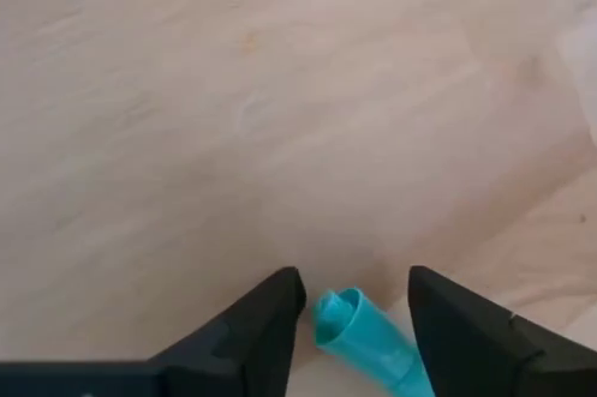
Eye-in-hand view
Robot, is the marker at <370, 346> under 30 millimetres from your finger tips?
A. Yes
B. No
A

